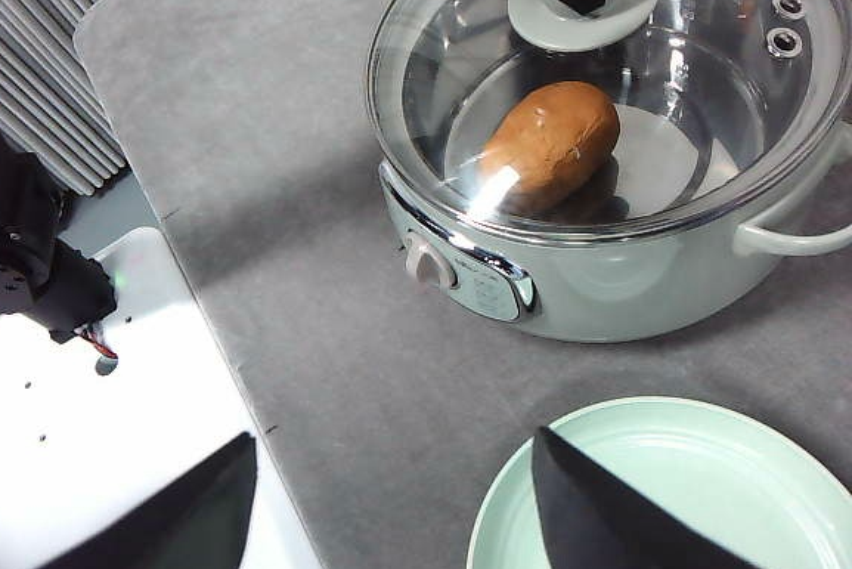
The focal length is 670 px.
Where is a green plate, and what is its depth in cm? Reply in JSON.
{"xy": [722, 489], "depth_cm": 35.8}
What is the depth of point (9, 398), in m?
0.526
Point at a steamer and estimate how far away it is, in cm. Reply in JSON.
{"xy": [601, 235], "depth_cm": 30.1}
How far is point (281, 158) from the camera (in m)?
0.562
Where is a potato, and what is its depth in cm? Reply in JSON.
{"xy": [550, 144], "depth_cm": 37.1}
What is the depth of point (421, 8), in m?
0.407
